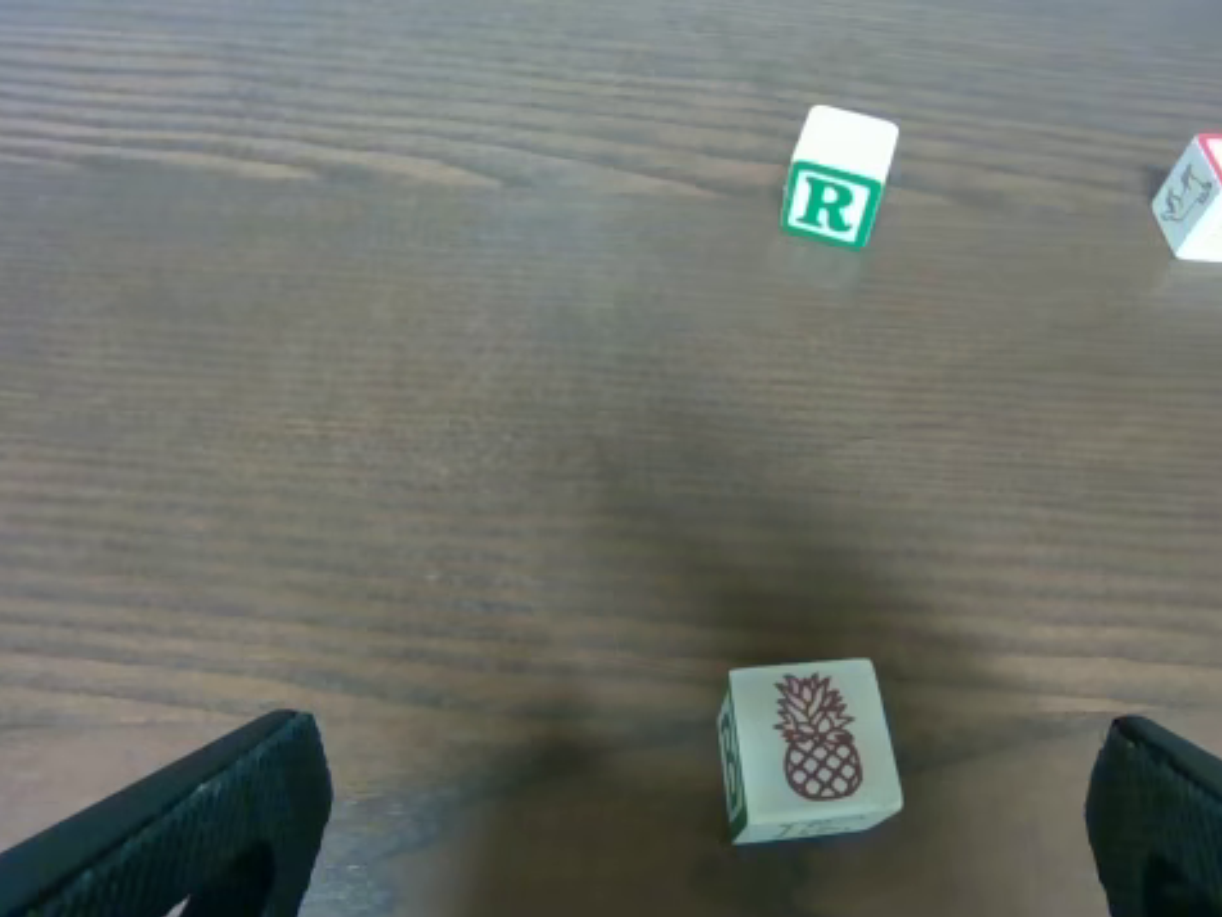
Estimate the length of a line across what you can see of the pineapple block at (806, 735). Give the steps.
Actual size ≈ 3.2 cm
Edge pixels: (799, 662), (817, 834)
Size in the image = √((817 − 799)² + (834 − 662)²) = 173 px
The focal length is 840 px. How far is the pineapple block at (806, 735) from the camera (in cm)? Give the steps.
Depth = focal length × actual size ÷ size in the image = 840 × 3.2 ÷ 173 = 15.5 cm
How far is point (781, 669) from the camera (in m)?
0.167
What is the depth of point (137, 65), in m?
0.302
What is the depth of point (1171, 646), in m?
0.209
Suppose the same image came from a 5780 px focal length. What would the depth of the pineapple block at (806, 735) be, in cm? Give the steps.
Depth = focal length × actual size ÷ size in the image = 5780 × 3.2 ÷ 173 = 106.9 cm
